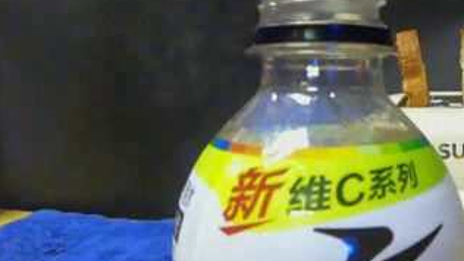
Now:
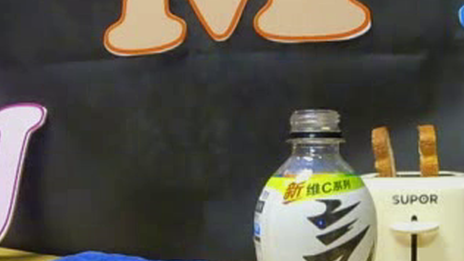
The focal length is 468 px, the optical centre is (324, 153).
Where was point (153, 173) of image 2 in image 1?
[117, 104]
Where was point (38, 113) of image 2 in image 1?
out of view
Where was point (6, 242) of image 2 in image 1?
out of view
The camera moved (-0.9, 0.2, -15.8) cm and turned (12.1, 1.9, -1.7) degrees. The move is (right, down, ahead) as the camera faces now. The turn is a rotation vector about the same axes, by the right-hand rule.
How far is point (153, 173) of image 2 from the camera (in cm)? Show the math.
In image 1: (117, 104)
Lens distortion: too large to triangulate
Estimated depth ~ 69.1 cm
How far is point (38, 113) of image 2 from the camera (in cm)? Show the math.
In image 1: out of view, so can't triangulate
Estimated depth ~ 67.9 cm
